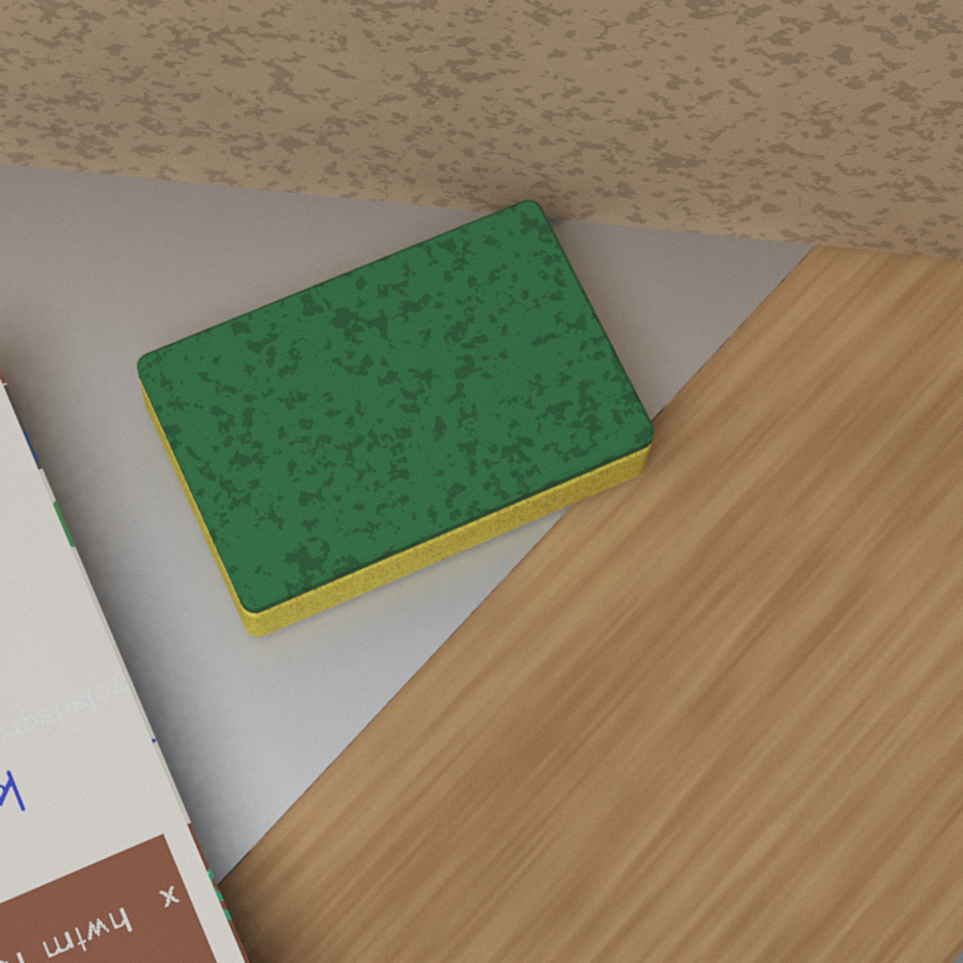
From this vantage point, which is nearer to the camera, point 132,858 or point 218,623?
point 132,858

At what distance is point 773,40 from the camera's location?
1.901ft

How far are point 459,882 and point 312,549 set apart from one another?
0.282 ft

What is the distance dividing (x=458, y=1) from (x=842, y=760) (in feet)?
0.668

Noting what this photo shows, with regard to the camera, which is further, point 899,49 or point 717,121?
point 717,121

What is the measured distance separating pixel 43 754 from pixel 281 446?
0.303 feet

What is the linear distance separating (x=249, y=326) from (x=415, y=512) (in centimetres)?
6.2

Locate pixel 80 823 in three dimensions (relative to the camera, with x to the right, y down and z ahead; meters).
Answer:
(-0.089, 0.076, 0.586)

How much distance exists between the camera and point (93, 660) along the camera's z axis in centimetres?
59.8

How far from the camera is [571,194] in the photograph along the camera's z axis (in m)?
0.661

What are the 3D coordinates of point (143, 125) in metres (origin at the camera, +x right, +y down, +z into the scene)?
(-0.083, -0.088, 0.647)

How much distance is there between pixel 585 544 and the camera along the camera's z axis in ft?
2.130

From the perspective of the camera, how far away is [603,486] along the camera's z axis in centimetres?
64.6

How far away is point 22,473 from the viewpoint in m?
0.612

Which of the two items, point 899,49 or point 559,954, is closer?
point 899,49

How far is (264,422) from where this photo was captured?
62.5cm

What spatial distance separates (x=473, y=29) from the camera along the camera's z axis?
587 mm
